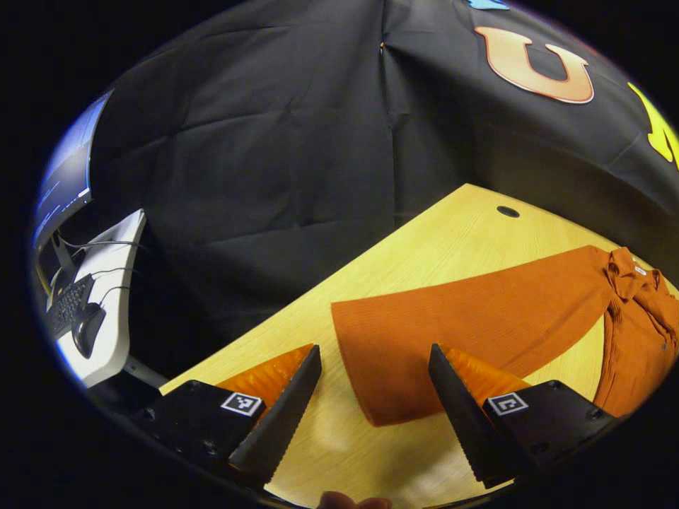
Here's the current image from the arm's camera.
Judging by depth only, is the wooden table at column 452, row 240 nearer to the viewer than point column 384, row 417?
No

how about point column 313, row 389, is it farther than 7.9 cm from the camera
Yes

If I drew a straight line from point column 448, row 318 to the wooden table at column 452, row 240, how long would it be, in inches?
~5.5 in

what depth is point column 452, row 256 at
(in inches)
~9.2 in

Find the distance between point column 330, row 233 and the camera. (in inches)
~23.6 in

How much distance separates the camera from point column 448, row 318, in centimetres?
~16.4 cm

